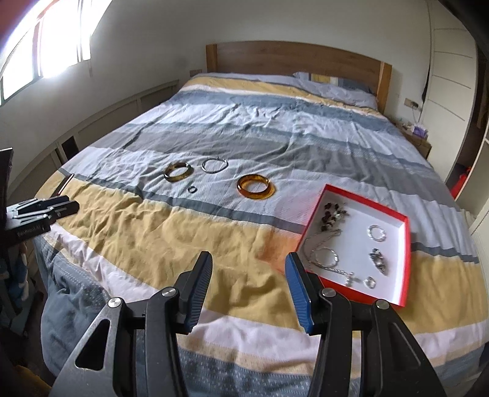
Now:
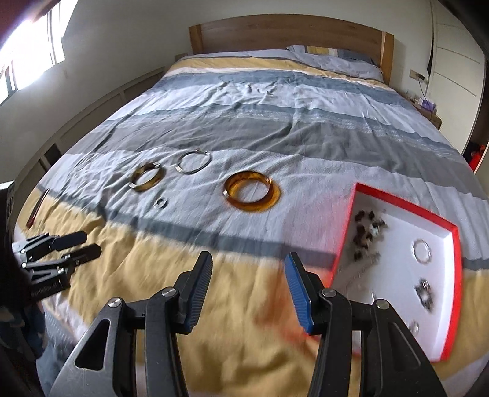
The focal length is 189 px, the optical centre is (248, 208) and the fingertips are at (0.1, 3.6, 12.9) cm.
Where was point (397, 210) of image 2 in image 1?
[357, 205]
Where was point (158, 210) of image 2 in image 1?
[189, 193]
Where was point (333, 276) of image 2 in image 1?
[305, 239]
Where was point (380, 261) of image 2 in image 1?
[341, 234]
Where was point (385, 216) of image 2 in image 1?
[346, 207]
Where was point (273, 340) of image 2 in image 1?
[267, 269]
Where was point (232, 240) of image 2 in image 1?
[242, 214]
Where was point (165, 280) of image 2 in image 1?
[195, 235]
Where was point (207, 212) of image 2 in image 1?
[226, 197]
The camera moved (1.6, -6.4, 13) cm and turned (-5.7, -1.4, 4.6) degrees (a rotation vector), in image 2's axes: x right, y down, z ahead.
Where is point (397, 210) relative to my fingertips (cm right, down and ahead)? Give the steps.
Match in image 1: (357, 205)
Lens distortion: too large to triangulate
Depth ~ 21.3 cm
Right of the camera ~ 21.7 cm
Down from the camera ~ 0.4 cm
From the fingertips = (right, down, depth) - fingertips = (21.7, 0.4, 21.3) - (0.1, 3.6, 12.9) = (21.6, -3.2, 8.4) cm
Would the fingertips close on that exact spot? no
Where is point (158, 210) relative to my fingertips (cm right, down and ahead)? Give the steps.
Match in image 1: (189, 193)
Lens distortion: too large to triangulate
Depth ~ 27.0 cm
Right of the camera ~ -14.0 cm
Down from the camera ~ 0.3 cm
From the fingertips = (right, down, depth) - fingertips = (-14.0, 0.3, 27.0) - (0.1, 3.6, 12.9) = (-14.1, -3.3, 14.1) cm
Would the fingertips close on that exact spot? no
